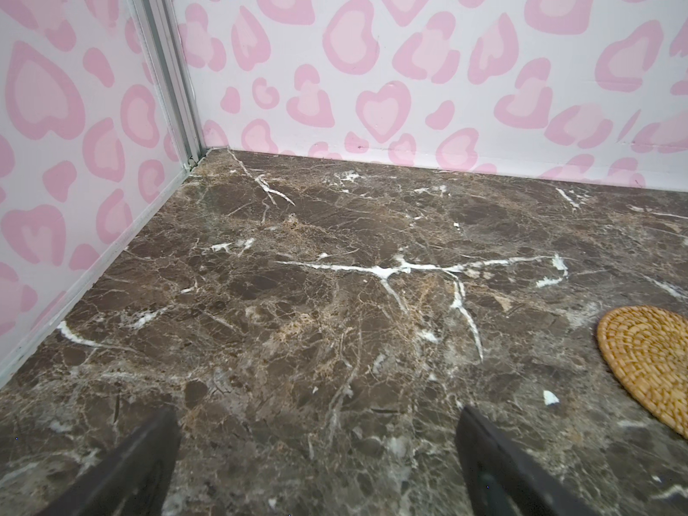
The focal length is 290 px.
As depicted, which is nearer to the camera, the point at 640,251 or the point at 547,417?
the point at 547,417

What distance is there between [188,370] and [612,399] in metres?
0.287

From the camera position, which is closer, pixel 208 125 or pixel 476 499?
pixel 476 499

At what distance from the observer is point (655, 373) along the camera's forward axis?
22.3cm

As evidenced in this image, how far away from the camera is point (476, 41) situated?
0.356m

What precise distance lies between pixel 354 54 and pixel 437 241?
247mm

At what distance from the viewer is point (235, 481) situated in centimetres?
15.8

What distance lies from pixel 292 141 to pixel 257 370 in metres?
0.347

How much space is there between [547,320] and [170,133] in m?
0.509

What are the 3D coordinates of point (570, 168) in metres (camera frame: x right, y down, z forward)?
(0.316, -0.118, 0.443)

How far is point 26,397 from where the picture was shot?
0.172 metres

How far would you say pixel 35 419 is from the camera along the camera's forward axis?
0.165 metres

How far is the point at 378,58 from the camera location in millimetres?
371

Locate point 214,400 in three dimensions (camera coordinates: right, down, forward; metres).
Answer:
(-0.087, 0.089, 0.185)

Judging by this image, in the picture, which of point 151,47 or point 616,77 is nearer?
point 151,47

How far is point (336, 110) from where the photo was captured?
413 millimetres

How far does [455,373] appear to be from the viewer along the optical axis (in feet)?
0.703
